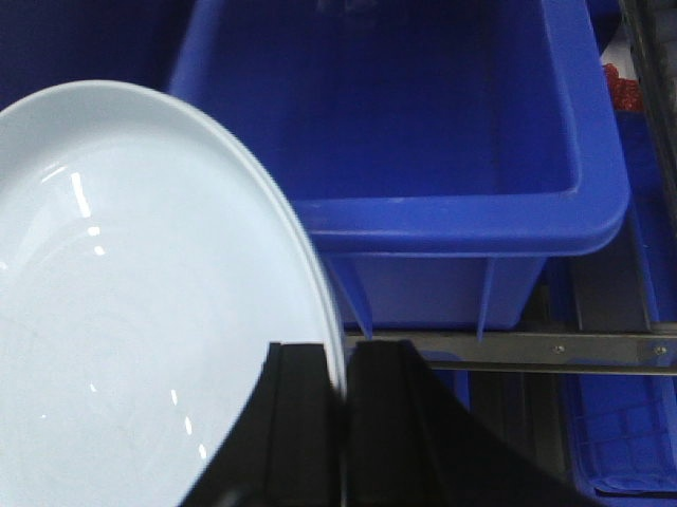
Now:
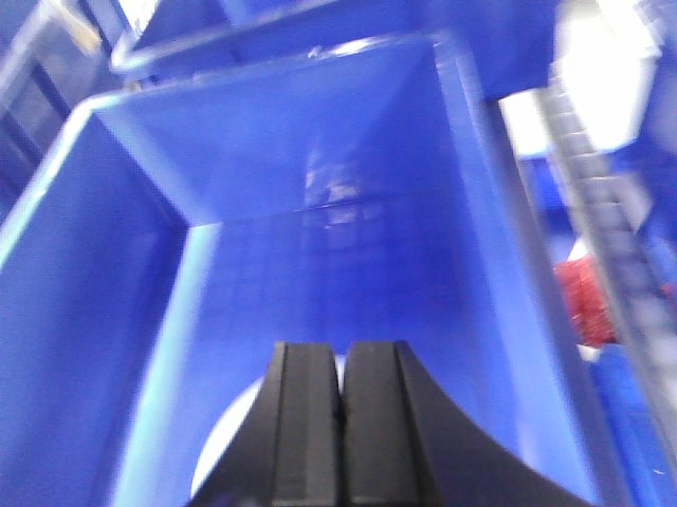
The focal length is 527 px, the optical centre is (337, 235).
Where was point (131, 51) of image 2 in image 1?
out of view
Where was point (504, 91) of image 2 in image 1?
out of view
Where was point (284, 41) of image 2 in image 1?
out of view
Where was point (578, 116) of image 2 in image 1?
out of view
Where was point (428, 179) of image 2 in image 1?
out of view
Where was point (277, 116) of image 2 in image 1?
out of view
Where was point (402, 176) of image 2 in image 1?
out of view
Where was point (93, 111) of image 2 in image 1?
out of view
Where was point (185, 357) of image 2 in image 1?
[205, 76]
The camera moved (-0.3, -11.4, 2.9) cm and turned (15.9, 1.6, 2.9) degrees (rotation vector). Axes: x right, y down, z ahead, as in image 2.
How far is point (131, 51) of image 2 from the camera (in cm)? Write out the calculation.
In image 1: out of view, so can't triangulate
Estimated depth ≈ 67.1 cm
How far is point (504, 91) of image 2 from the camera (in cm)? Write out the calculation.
In image 1: out of view, so can't triangulate
Estimated depth ≈ 61.7 cm
